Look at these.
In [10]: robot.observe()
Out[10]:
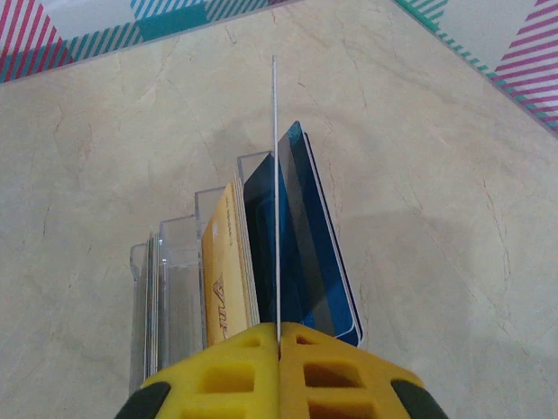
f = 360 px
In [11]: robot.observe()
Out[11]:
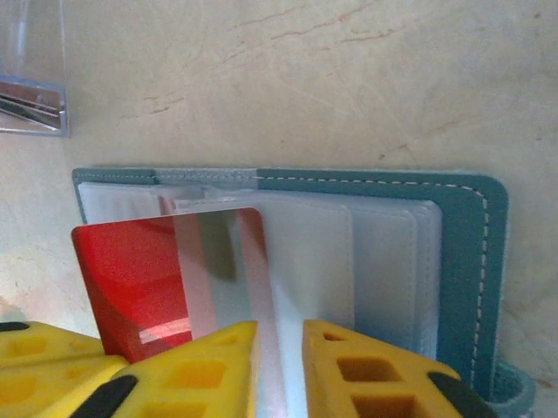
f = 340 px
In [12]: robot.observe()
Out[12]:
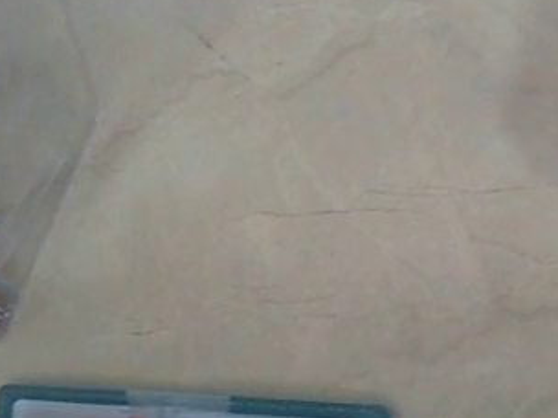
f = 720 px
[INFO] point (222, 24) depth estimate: 29.0 cm
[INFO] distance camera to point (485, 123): 23.8 cm
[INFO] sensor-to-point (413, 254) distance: 24.1 cm
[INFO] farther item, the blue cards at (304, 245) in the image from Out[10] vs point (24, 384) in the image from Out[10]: point (24, 384) in the image from Out[10]
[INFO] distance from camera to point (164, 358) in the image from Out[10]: 20.0 cm
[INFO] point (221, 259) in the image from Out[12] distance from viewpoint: 27.2 cm
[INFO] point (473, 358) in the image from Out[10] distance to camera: 20.4 cm
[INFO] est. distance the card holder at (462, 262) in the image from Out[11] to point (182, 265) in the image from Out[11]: 7.1 cm
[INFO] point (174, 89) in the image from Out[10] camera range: 33.5 cm
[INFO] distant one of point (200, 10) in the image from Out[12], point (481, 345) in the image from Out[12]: point (200, 10) in the image from Out[12]
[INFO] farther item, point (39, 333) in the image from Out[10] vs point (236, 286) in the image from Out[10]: point (39, 333) in the image from Out[10]
